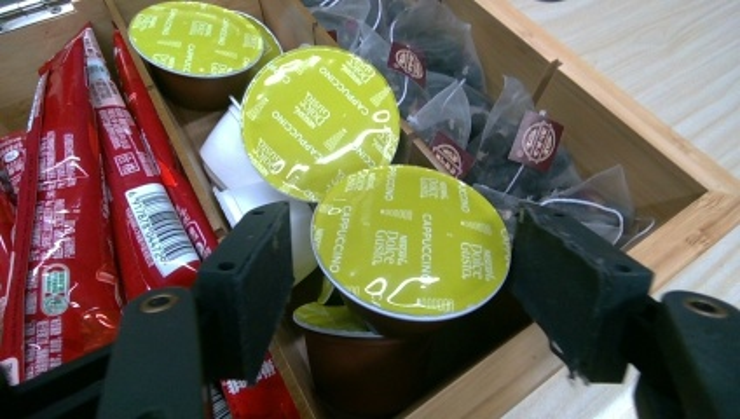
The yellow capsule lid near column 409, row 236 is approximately 4.5 cm in width.
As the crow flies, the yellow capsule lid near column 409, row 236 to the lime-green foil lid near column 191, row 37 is 14.1 cm.
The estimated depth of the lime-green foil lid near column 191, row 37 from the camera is 16.2 cm.
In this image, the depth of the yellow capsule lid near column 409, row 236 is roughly 8.6 cm.
